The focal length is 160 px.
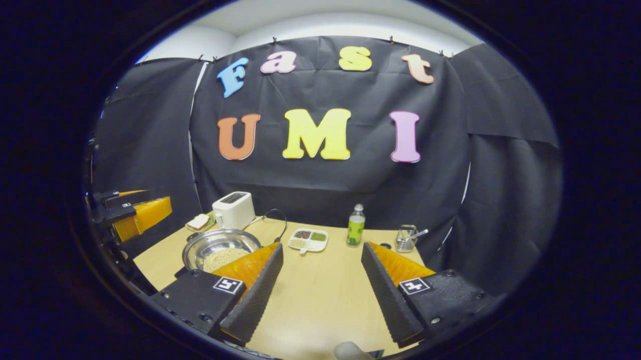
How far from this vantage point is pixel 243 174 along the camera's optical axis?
0.867m

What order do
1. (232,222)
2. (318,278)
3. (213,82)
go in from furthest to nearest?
(213,82)
(232,222)
(318,278)

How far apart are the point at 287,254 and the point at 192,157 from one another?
100.9cm

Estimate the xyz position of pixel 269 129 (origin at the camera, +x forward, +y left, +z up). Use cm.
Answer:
(80.7, 29.1, 34.3)

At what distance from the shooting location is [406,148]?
2.403 feet

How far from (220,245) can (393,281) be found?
58.1cm

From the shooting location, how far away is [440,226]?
0.791m

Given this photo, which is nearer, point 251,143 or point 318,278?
point 318,278

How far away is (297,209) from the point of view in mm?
892

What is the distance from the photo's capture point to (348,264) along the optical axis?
51.9 cm

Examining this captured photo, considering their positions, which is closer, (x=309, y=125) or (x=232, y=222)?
(x=232, y=222)

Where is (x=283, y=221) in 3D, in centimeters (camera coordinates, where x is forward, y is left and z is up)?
(81.1, 20.2, -22.4)

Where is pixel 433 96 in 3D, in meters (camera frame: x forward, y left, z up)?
(0.615, -0.647, 0.576)

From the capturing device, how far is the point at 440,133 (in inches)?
26.42

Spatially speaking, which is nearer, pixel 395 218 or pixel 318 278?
pixel 318 278

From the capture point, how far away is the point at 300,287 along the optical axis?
40.6cm

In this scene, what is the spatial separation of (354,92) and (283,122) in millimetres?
441

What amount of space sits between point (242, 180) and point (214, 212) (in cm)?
32.7

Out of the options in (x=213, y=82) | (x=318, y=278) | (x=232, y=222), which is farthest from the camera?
(x=213, y=82)

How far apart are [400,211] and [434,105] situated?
73.7cm

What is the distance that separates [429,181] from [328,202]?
23.42 inches

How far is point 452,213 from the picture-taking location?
0.756m

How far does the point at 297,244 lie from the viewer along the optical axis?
2.031 ft
